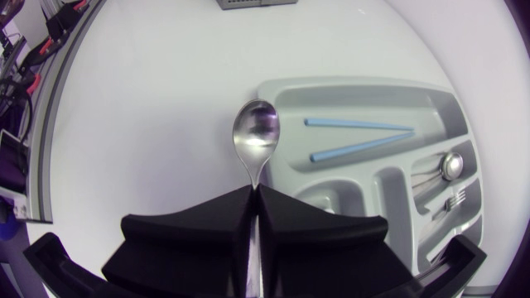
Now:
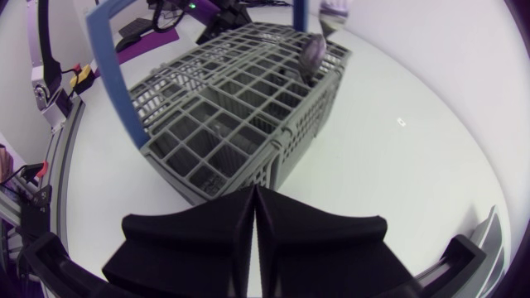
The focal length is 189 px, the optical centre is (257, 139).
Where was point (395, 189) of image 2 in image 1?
[339, 25]
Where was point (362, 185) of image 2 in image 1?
[311, 12]
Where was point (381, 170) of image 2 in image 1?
[330, 14]
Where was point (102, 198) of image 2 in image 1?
[130, 6]
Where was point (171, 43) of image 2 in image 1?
out of view
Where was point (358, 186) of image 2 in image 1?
[308, 11]
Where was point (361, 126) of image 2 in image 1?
out of view
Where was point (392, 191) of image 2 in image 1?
[336, 24]
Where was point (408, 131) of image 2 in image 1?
[366, 16]
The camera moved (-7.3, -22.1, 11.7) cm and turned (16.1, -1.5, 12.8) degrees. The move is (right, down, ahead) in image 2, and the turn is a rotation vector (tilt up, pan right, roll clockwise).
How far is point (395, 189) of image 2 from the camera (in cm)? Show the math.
Same point in image 1: (339, 25)
Lens distortion: too large to triangulate
Depth ~ 19.9 cm
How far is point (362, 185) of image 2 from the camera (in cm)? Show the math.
Same point in image 1: (311, 12)
Lens distortion: too large to triangulate
Depth ~ 20.9 cm
